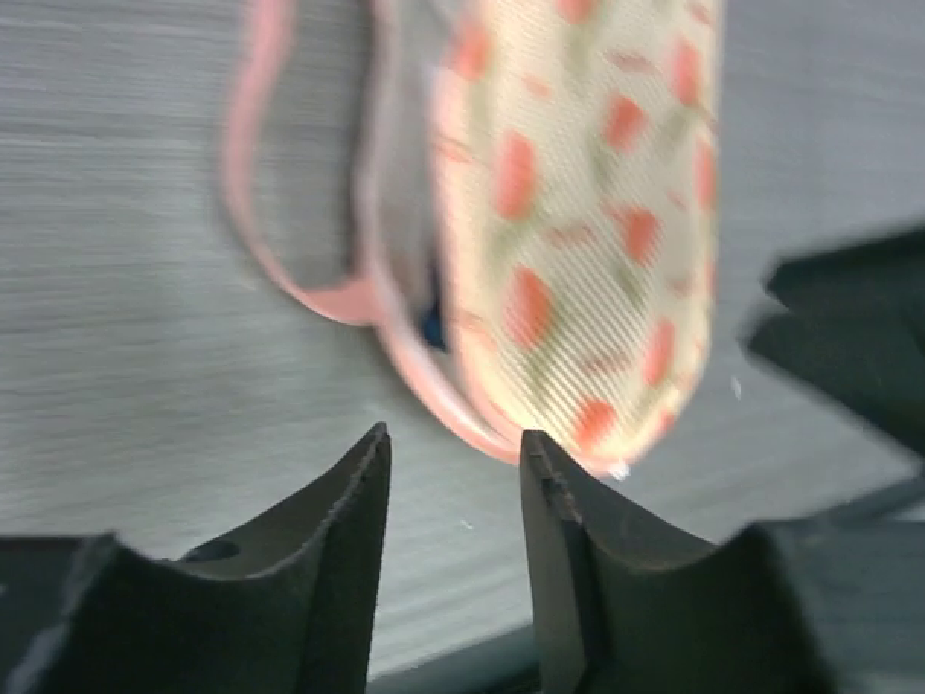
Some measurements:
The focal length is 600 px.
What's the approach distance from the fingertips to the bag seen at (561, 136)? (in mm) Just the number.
127
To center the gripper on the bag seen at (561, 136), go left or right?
right
